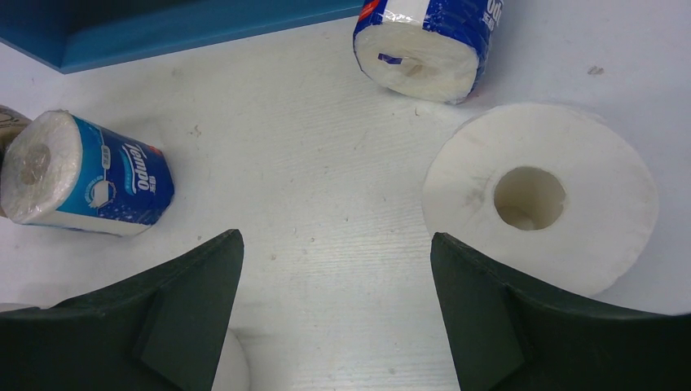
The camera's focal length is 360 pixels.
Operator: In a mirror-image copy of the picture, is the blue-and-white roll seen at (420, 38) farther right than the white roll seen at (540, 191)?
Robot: Yes
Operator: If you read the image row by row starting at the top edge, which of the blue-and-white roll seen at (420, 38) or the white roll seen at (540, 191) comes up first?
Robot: The blue-and-white roll
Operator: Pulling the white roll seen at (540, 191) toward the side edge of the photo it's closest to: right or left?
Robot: Right
